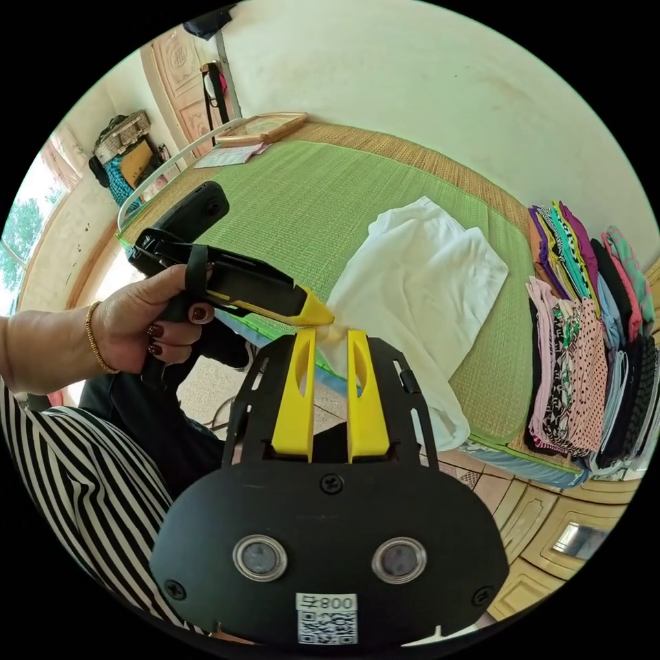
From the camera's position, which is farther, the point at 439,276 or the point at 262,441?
the point at 439,276

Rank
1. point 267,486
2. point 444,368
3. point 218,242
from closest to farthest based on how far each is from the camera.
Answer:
point 267,486 → point 444,368 → point 218,242

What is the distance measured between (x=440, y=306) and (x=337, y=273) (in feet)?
0.67

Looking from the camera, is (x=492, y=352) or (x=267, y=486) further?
(x=492, y=352)

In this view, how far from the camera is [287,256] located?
36.9 centimetres

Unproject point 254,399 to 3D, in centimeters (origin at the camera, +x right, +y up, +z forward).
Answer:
(-3.3, -2.7, 7.3)

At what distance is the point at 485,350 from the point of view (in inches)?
12.30

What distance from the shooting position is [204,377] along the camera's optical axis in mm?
942

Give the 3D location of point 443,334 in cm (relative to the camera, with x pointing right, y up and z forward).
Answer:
(19.8, 0.1, 31.2)

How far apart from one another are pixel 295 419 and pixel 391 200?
549mm

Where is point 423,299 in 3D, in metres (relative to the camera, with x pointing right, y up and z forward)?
(0.163, 0.064, 0.324)

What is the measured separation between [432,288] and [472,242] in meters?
0.17

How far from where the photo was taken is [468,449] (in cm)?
29.4

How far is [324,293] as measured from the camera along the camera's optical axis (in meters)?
0.34

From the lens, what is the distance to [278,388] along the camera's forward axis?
3.08 inches

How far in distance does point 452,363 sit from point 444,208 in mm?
433

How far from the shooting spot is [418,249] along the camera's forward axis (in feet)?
1.16

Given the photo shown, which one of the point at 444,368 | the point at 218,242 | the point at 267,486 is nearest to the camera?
the point at 267,486

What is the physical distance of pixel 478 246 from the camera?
339mm

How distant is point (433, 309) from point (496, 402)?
231 millimetres

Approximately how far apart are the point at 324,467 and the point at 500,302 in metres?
0.50

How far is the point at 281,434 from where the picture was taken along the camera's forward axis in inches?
2.43
